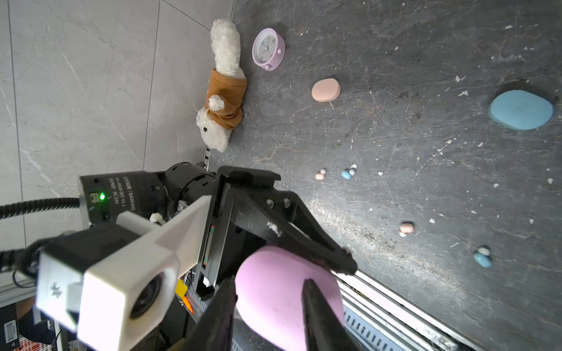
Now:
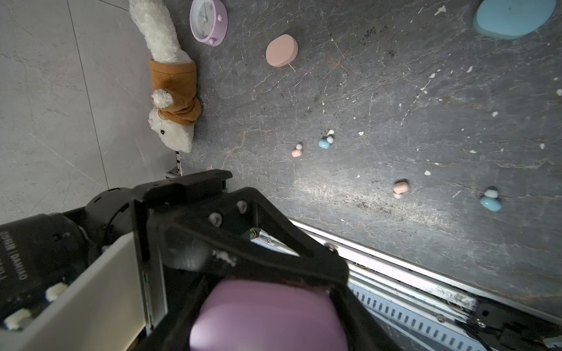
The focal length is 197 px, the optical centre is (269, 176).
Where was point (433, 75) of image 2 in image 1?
[449, 142]
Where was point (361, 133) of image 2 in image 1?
[380, 173]
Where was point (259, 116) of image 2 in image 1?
[293, 137]
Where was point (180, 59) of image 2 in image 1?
[237, 75]
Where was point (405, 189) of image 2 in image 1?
[410, 230]
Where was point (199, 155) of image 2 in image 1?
[229, 156]
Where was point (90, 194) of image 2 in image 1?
[128, 166]
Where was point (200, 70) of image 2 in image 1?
[249, 86]
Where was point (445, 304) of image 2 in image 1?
[429, 345]
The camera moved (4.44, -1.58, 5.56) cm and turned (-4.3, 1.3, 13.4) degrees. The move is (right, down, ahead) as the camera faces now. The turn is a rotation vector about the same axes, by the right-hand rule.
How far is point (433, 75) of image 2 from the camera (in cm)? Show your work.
Same point in image 1: (449, 142)
Lens distortion: small, but non-square pixels can throw off triangulation
Estimated depth ≈ 27.4 cm
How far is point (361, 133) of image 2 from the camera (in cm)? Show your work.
Same point in image 1: (380, 173)
Lens distortion: small
Corrected for the turn = (380, 173) rotated by (4.3, -1.3, -13.4) degrees = (370, 133)
Parallax in x = 370 − 361 = 9 px, too small to triangulate
Estimated depth ≈ 33.9 cm
